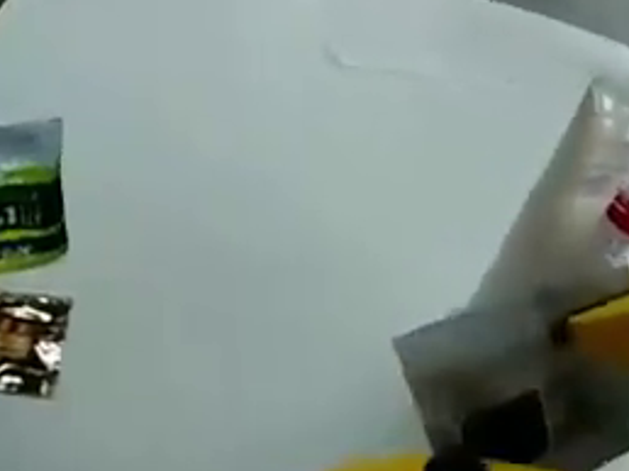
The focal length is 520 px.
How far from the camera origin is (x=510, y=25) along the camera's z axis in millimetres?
1032

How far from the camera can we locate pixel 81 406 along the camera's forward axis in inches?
8.97

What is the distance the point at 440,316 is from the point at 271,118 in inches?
9.59

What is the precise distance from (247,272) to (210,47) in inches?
13.40

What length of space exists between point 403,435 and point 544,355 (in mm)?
154

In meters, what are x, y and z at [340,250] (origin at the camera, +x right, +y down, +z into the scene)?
(0.017, 0.010, 0.350)

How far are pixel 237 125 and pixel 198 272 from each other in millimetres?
174

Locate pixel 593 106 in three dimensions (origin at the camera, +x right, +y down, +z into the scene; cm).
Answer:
(10.3, -5.0, 16.9)

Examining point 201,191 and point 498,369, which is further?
point 201,191

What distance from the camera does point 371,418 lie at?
10.14 inches

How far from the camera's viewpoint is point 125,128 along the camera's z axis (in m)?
0.402

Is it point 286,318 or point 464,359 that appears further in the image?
point 286,318

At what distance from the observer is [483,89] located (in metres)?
0.656

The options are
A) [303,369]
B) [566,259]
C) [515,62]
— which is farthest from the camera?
[515,62]

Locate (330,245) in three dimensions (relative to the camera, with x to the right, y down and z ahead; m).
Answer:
(0.011, 0.007, 0.351)

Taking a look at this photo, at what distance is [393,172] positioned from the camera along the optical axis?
0.438 meters

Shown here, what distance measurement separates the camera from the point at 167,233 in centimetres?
32.7

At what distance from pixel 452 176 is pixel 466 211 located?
0.167 ft

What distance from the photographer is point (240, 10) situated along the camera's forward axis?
66.6 cm

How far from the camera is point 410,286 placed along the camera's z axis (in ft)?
1.108

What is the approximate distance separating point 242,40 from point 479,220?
0.364 metres

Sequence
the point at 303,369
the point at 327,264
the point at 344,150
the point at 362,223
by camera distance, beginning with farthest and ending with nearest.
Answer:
the point at 344,150
the point at 362,223
the point at 327,264
the point at 303,369

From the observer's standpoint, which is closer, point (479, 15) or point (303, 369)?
point (303, 369)
